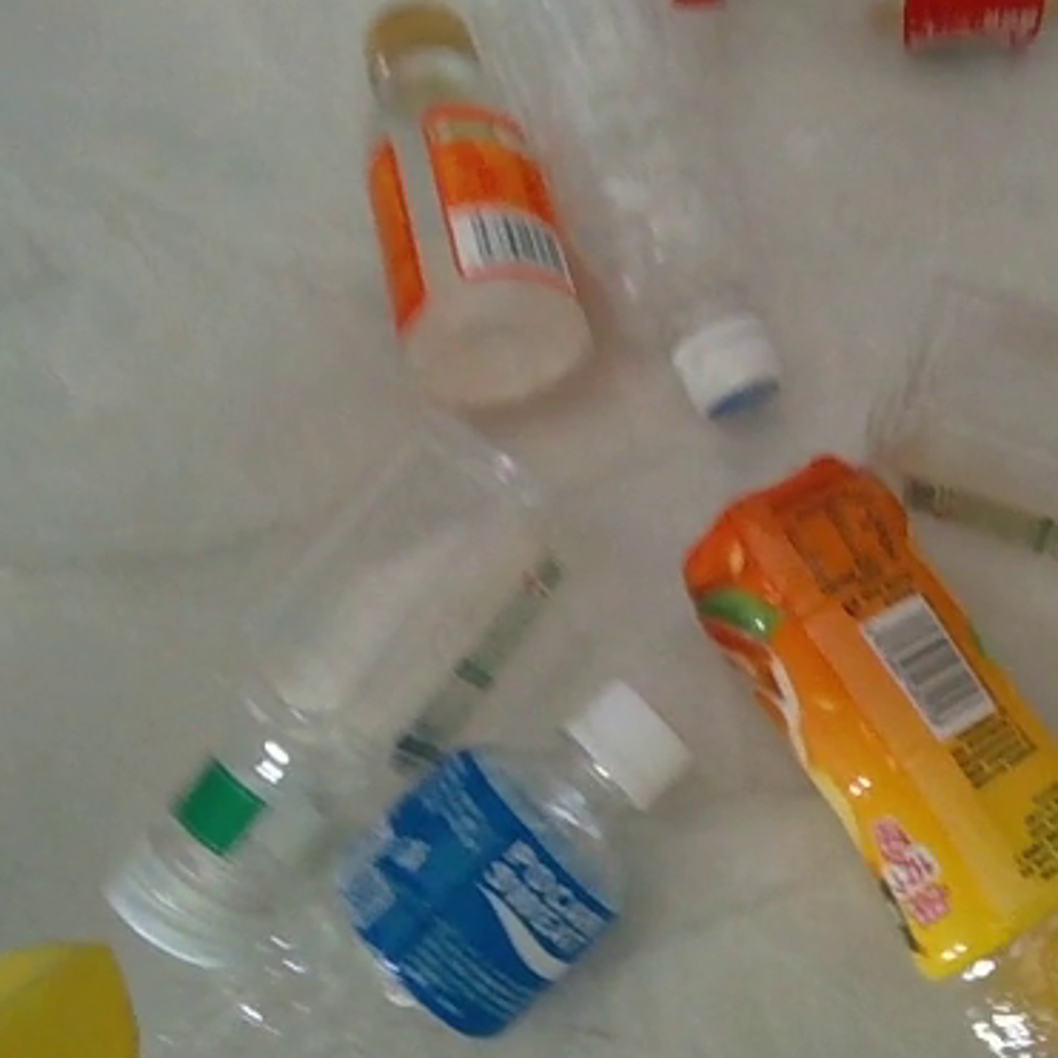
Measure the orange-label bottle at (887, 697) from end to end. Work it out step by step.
Actual size ≈ 12.1 cm
Opposite edges: (745, 499), (1044, 917)
Size in the image = √((1044 − 745)² + (917 − 499)²) = 514 px
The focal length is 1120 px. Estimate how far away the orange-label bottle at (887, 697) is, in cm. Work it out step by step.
Depth = focal length × actual size ÷ size in the image = 1120 × 12.1 ÷ 514 = 26.4 cm
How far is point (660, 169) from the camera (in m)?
0.338
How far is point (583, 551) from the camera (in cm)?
36.0
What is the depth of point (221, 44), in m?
0.466
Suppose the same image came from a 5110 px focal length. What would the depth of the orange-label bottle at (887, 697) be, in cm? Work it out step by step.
Depth = focal length × actual size ÷ size in the image = 5110 × 12.1 ÷ 514 = 120.3 cm
